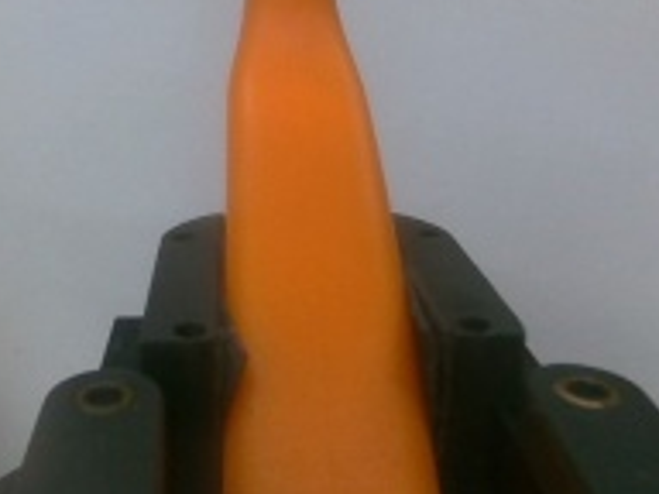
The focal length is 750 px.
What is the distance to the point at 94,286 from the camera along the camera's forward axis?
205mm

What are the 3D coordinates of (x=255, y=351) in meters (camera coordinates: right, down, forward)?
(-0.008, 0.012, 0.083)

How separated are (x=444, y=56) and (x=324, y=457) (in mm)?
239

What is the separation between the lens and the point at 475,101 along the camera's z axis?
0.270m

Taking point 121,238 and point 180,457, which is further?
point 121,238

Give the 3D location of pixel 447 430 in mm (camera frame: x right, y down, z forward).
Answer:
(12, 19, 81)

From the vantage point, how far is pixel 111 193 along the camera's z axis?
232 millimetres

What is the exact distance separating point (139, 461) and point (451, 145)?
206 mm

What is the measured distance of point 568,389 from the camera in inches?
2.96

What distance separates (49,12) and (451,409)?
292 millimetres

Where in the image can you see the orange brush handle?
[314,269]

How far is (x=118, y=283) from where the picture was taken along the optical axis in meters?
0.206

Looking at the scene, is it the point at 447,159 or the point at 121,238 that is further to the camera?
the point at 447,159

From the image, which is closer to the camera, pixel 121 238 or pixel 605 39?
pixel 121 238

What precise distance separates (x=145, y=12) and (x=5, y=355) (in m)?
0.178

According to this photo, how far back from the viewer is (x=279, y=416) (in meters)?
0.078

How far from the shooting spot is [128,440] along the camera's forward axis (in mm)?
64

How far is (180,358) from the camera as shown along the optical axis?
0.076 meters
